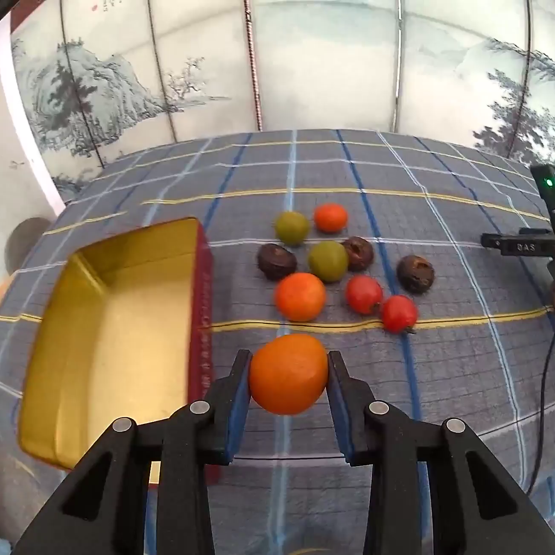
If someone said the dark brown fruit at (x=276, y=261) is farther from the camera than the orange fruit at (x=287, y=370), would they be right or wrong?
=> Right
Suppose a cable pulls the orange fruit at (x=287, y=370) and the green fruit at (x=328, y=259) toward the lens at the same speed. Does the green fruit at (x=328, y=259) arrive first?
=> No
